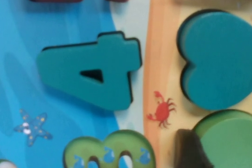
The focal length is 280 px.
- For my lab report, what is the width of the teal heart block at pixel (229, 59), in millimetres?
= 36
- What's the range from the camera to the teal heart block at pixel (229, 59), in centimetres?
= 10.2
